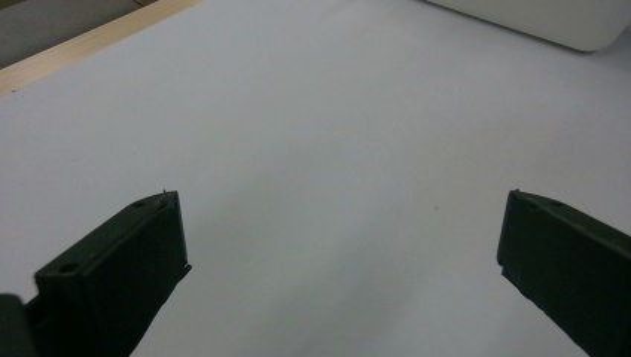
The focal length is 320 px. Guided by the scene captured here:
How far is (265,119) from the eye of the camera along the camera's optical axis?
26.3 cm

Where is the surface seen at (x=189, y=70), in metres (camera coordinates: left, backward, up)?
(0.120, -0.307, 0.103)

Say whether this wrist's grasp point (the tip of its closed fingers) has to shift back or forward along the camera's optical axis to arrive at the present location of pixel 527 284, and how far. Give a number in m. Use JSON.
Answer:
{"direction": "back", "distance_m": 0.034}

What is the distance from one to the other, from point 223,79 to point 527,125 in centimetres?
25.6

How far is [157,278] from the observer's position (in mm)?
79

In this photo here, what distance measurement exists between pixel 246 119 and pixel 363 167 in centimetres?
10.5

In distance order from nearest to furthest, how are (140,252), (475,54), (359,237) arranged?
(140,252), (359,237), (475,54)

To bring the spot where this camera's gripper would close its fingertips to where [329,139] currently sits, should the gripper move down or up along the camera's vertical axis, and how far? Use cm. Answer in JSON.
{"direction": "up", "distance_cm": 3.8}

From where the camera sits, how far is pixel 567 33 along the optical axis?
0.276 m

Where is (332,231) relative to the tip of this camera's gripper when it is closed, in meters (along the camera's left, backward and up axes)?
(-0.001, -0.088, -0.025)

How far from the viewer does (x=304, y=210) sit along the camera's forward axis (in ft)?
0.692

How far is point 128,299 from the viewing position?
0.069 m

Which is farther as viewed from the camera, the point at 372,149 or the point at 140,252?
the point at 372,149

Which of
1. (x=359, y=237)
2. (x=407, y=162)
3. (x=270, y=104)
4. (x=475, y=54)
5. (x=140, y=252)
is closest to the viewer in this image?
(x=140, y=252)

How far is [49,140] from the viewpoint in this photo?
0.843 ft

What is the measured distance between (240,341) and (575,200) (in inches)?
8.66

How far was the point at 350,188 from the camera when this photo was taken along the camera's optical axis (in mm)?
219

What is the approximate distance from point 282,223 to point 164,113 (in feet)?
0.492

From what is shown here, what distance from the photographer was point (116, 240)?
6.8 cm

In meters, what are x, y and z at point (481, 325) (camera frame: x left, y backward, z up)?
(-0.086, -0.166, -0.076)

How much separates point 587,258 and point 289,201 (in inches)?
6.59

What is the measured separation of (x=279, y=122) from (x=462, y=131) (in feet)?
0.465

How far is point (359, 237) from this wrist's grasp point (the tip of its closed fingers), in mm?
91

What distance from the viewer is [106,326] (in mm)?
63

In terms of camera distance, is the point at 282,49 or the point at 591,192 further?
the point at 282,49

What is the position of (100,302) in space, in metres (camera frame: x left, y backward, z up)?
(0.041, -0.062, -0.024)

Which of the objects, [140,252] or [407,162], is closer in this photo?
[140,252]
